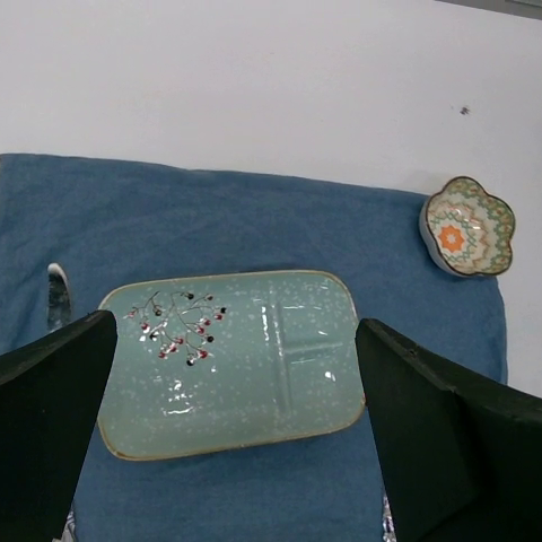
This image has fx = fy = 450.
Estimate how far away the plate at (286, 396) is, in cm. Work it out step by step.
Physical size ≈ 13.6 cm
Edge pixels: (219, 275), (234, 447)
Size in pixels = √((234 − 219)² + (447 − 275)²) = 173 px
Distance = focal length × physical size / size in pixels = 450 × 13.6 / 173 = 35.4 cm
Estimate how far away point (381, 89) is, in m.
0.478
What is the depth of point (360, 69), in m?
0.478
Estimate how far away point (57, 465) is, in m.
0.107
